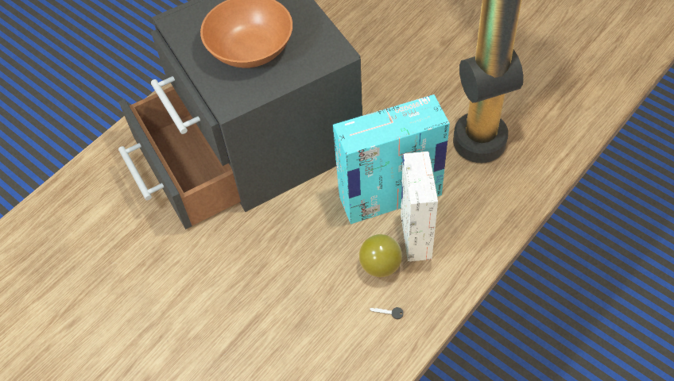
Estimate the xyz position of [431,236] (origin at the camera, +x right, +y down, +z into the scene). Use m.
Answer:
(0.142, 0.070, 1.218)

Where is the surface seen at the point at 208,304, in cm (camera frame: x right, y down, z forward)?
(-20.0, 17.7, 125.5)

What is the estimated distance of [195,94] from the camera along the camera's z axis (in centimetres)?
119.4

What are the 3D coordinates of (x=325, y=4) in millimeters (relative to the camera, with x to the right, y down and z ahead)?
(-23, -370, 1603)

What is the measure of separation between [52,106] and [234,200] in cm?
138.2

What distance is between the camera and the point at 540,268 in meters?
2.10

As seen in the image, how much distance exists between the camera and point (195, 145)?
4.625 ft

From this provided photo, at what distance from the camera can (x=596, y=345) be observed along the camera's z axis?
198.1 centimetres

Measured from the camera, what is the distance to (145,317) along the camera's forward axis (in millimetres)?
1248

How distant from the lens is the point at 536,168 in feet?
4.48

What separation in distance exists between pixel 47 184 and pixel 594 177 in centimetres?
149.0

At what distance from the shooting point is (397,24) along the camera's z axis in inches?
61.58

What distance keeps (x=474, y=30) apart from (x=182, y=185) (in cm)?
63.1

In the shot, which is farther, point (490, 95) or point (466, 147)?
point (466, 147)

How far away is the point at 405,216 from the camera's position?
1236 millimetres

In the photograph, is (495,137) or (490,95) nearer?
(490,95)

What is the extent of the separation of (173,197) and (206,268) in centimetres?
13.3

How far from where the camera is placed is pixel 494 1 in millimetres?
1099

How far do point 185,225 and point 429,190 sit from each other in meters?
0.42

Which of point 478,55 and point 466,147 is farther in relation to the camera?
point 466,147

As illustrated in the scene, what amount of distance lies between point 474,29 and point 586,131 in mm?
303
